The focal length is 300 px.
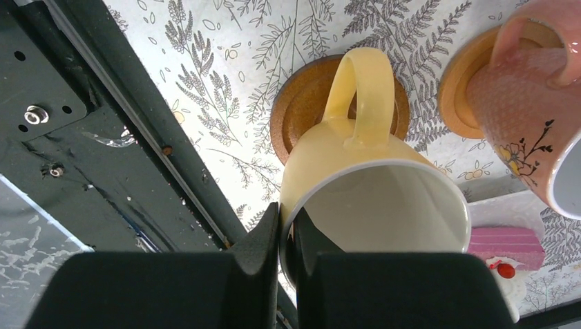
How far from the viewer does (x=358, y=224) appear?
0.570ft

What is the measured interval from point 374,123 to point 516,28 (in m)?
0.126

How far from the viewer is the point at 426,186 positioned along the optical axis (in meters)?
0.146

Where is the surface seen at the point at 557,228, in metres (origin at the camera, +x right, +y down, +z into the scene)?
(0.298, 0.071, 0.326)

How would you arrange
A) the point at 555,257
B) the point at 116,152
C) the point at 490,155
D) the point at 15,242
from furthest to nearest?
the point at 555,257, the point at 15,242, the point at 490,155, the point at 116,152

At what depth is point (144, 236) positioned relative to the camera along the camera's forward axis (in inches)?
11.80

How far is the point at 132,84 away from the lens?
0.737ft

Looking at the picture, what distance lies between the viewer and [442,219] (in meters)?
0.139

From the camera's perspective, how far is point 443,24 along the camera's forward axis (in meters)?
0.204

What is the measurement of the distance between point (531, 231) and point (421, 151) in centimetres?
15.5

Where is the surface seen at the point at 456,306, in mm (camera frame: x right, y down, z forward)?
(17, 15, 30)

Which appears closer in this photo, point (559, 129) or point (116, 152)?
point (559, 129)

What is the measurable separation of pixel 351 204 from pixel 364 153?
76 millimetres

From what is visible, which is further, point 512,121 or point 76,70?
point 76,70

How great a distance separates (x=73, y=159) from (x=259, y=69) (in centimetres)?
17.2

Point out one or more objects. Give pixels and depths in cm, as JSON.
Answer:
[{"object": "yellow cup", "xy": [372, 200], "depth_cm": 17.7}, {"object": "brown saucer", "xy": [302, 113], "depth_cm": 22.5}, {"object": "pink cup", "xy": [530, 89], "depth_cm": 15.9}]

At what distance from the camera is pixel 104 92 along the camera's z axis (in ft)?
0.730

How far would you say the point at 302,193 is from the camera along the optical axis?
11.2 centimetres
